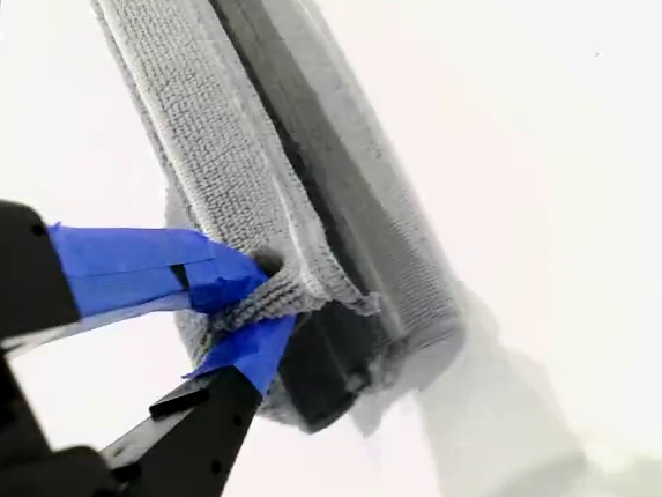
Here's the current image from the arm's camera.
<question>Give me the range from the camera to point [503, 201]. [millimeters]</question>
<answer>I'd estimate 147 mm.</answer>
<question>Can you tell how far point [477, 384] is from the camera (millimeters)?</question>
<answer>Around 160 mm.</answer>
<question>Estimate the distance from the camera to point [191, 423]. [millimeters]</question>
<answer>The camera is 86 mm from point [191, 423].</answer>
<question>depth of point [425, 496]
[millimeters]</question>
<answer>The depth is 178 mm.</answer>
<question>I need to know if point [514, 242] is closer than 110 mm to the camera.</question>
<answer>No</answer>
<question>Need depth of point [240, 187] from the camera. [millimeters]</question>
<answer>Looks like 140 mm.</answer>
<question>For this image, determine the depth of point [361, 105]. [millimeters]</question>
<answer>Roughly 169 mm from the viewpoint.</answer>
